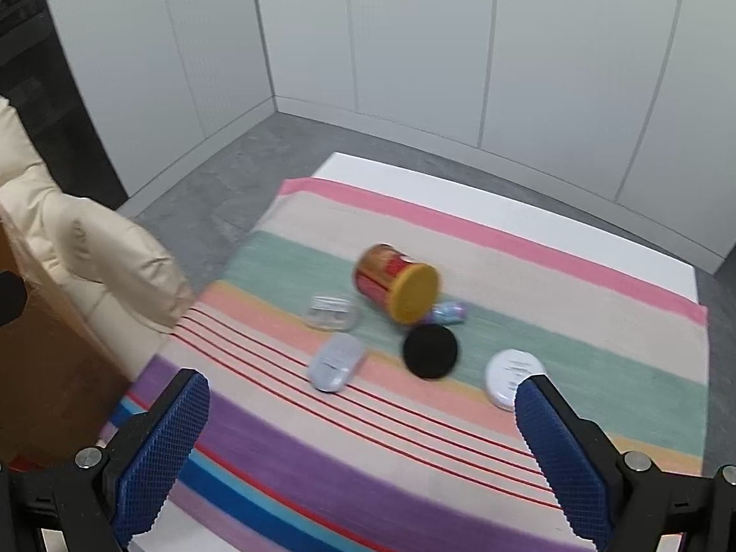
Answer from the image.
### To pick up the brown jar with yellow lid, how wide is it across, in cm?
5.0 centimeters

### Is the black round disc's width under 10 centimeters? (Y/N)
Y

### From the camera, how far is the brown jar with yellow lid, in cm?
33.2 centimeters

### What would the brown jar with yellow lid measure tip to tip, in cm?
7.8 centimeters

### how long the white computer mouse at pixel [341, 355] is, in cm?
5.8 centimeters

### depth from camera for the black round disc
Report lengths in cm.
34.7 centimeters

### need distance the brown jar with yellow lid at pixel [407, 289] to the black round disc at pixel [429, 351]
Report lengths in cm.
6.3 centimeters

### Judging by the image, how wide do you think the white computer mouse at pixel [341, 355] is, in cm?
3.8 centimeters

